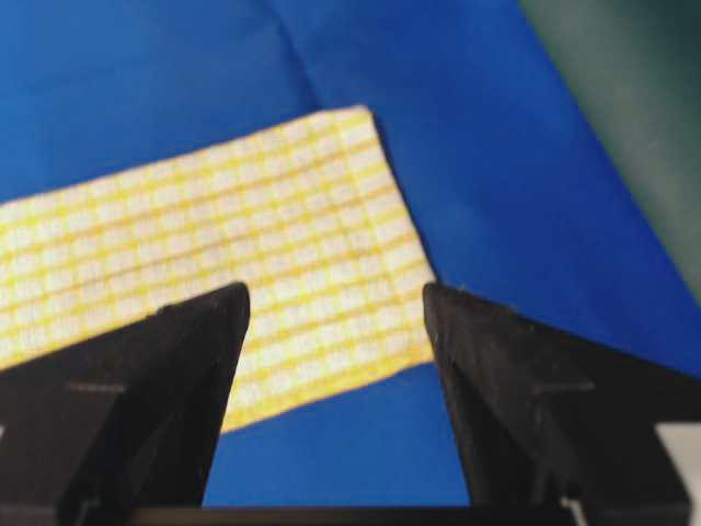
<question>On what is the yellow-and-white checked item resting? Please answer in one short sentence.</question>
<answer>The yellow-and-white checked item is resting on a blue surface.</answer>
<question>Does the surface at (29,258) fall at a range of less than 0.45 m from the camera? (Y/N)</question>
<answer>Y</answer>
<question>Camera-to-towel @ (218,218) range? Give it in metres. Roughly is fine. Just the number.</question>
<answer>0.34</answer>
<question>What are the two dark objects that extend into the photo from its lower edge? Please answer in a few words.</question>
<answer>The gripper's fingers</answer>
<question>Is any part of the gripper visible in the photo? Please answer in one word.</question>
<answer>Yes</answer>
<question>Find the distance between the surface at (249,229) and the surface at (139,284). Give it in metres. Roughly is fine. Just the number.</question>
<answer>0.06</answer>
